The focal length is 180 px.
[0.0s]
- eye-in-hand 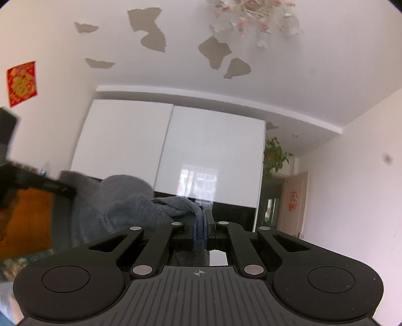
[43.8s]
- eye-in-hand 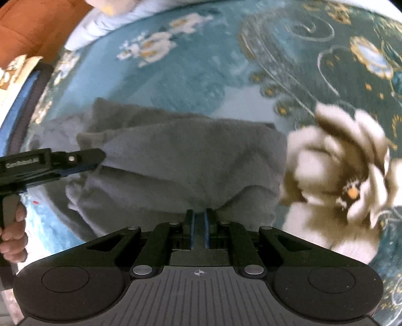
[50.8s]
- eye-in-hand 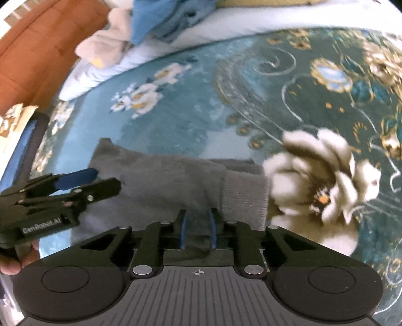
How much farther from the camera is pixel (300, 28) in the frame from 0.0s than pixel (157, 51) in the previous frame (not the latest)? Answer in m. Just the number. 0.70
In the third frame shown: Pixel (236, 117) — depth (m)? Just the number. 0.25
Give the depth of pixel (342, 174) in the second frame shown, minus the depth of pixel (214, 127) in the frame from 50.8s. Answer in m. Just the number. -0.13
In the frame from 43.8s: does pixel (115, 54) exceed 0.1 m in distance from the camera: yep
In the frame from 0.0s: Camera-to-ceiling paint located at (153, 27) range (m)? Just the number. 1.24
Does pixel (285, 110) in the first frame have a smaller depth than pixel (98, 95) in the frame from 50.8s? nope
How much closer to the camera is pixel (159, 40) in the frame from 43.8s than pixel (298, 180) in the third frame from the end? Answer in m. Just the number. 2.55
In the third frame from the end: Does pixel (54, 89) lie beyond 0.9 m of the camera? yep
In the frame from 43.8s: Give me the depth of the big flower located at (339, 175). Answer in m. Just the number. 0.14
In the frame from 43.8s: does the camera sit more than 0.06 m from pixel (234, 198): yep
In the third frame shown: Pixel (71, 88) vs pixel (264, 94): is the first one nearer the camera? nope
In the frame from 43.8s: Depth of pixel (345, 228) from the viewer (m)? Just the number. 0.12
